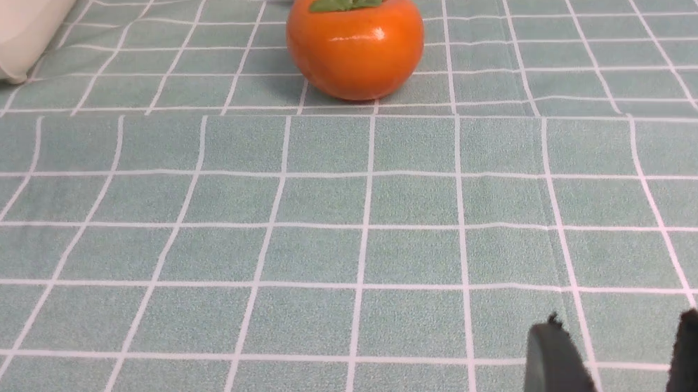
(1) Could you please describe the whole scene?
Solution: A green cloth with a white grid pattern covers the surface. A round orange fruit with green leaves on top sits near the top edge, and part of a pale object shows in the top left corner. Two dark gripper tips are visible at the bottom right.
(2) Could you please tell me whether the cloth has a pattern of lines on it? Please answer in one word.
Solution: Yes
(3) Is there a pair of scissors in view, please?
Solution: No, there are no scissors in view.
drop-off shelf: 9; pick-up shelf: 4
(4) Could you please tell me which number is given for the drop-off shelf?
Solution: Shelf number 9
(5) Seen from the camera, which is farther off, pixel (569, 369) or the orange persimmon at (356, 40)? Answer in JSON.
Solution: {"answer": "orange persimmon at (356, 40)"}
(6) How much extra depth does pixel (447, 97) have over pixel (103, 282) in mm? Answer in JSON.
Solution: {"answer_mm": 97}
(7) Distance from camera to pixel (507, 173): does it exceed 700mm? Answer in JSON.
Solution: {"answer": false}
